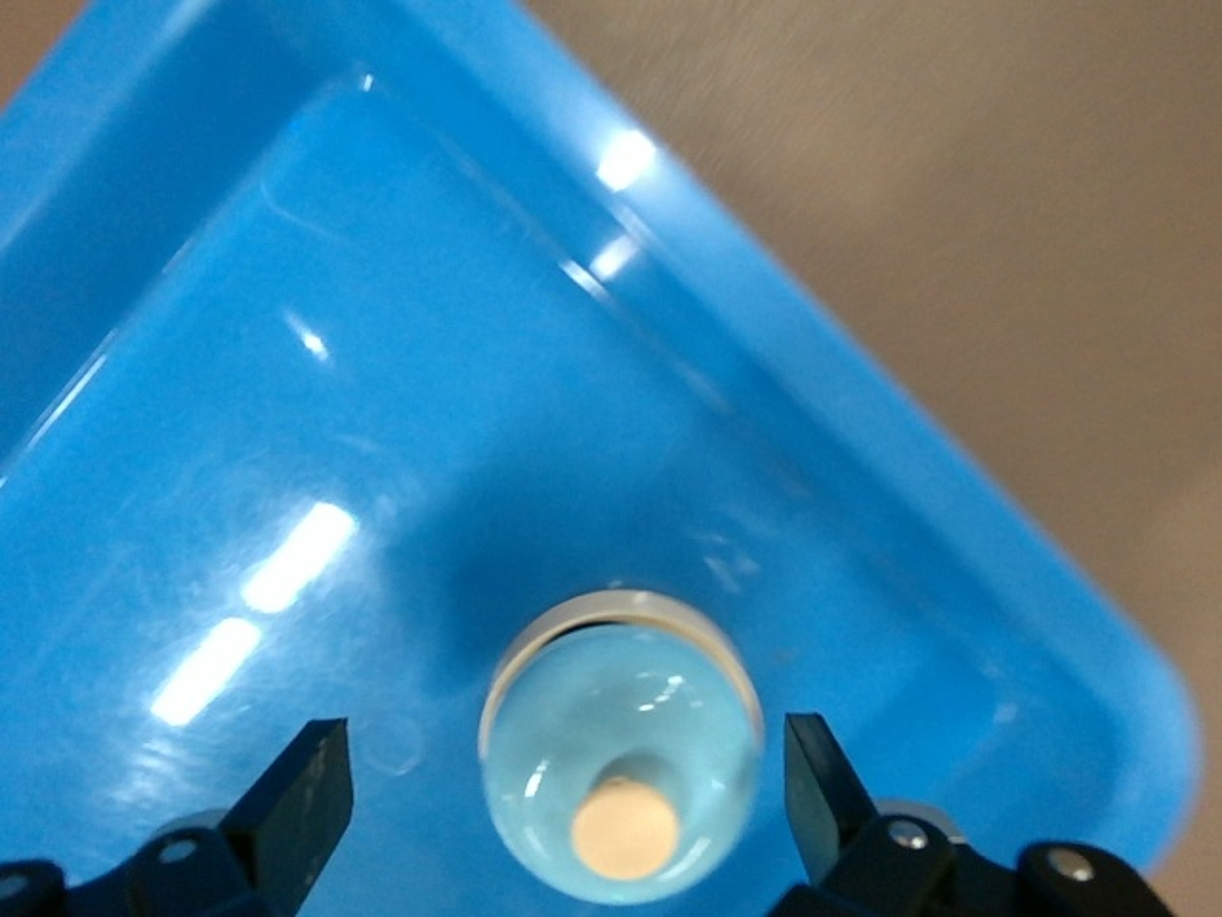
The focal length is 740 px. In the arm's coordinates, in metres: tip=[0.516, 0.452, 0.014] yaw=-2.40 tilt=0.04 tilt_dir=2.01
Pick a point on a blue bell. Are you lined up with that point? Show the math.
Blue bell: pixel (621, 751)
Where the gripper would land: (566, 730)
Gap right in the image ≈ 0.012 m
Gap up in the image ≈ 0.004 m
Image right, in the arm's axes = (cos(yaw), sin(yaw)) = (cos(-2.40), sin(-2.40)) = (-0.737, -0.675)
Image up, in the arm's axes = (-sin(yaw), cos(yaw)) = (0.675, -0.737)
Move = gap right × image right + gap up × image up = 0.012 × (-0.737, -0.675) + 0.004 × (0.675, -0.737) = (-0.006, -0.011) m
Target = tip + move = (0.516, 0.452) + (-0.006, -0.011) = (0.510, 0.441) m
Length of the move = √((-0.006)² + (-0.011)²) = 0.013 m
Lined up (within 0.02 m)? 0.013 < 0.02, so yes
